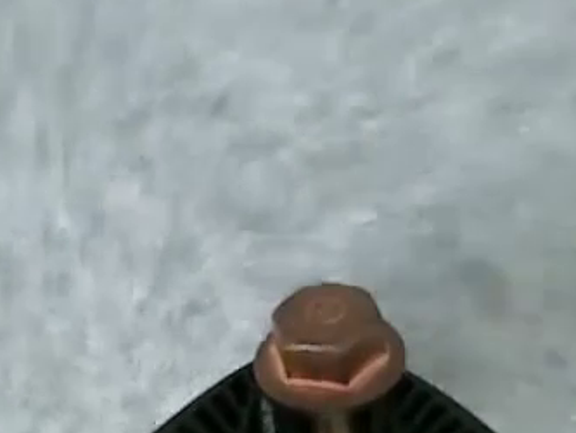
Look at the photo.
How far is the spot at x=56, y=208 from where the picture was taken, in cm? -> about 15.1 centimetres
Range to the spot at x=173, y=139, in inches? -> about 5.8 inches
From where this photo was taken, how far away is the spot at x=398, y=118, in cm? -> about 14.7 centimetres
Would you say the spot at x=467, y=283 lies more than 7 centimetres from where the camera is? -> yes
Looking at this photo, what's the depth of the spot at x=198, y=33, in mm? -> about 141 millimetres
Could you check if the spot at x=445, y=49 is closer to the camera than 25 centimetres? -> yes
